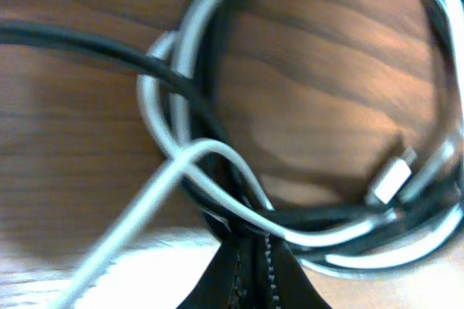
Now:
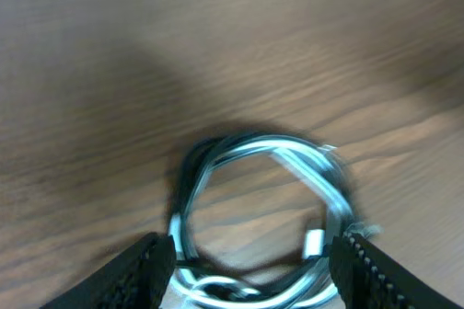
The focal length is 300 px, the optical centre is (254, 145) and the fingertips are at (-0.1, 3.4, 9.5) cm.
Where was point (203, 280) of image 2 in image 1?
[206, 142]
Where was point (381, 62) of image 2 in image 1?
out of view
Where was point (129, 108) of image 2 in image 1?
out of view
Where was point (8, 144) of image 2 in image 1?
out of view
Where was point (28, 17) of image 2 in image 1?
out of view
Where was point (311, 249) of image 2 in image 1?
[383, 190]
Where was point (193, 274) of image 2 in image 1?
[190, 118]
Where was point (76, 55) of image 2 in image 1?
out of view
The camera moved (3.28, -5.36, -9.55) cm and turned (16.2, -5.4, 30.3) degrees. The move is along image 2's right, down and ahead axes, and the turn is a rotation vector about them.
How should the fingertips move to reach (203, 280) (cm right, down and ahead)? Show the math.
Same point in image 1: (206, 142)
Lens distortion: small
With the camera's turn undone = (206, 142) rotated by (-16.2, 5.4, -30.3) degrees = (260, 243)
Disparity in x = 260 − 203 = 57 px
Pixels from centre = 260 − 254 = 6 px
Depth = (focal length × move right − pixels from centre × move ahead) ÷ disparity = (300 × 3.28 − 6 × (-9.55)) ÷ 57 = (984 − (-57.3)) ÷ 57 = 1041.3 ÷ 57 = 18.3 cm
Right of the camera = (x − centre x) × depth ÷ focal length = (203 − 254) × 18.3 ÷ 300 = -3.1 cm
Down from the camera = (y − centre y) × depth ÷ focal length = (280 − 145) × 18.3 ÷ 300 = 8.2 cm
From the fingertips = (right, down, depth) − fingertips = (-3.1, 8.2, 18.3) − (-0.1, 3.4, 9.5) = (-3.0, 4.8, 8.8) cm
Would the fingertips close on that exact spot? no
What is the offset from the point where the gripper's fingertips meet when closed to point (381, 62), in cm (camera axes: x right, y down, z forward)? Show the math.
Same point in image 1: out of view, so can't triangulate
Depth ≈ 25.9 cm
Right of the camera = (x − centre x) × depth ÷ focal length = (381 − 254) × 25.9 ÷ 300 = 11.0 cm
Down from the camera = (y − centre y) × depth ÷ focal length = (62 − 145) × 25.9 ÷ 300 = -7.2 cm
From the fingertips = (right, down, depth) − fingertips = (11.0, -7.2, 25.9) − (-0.1, 3.4, 9.5) = (11.1, -10.6, 16.4) cm
Would the fingertips close on that exact spot? no
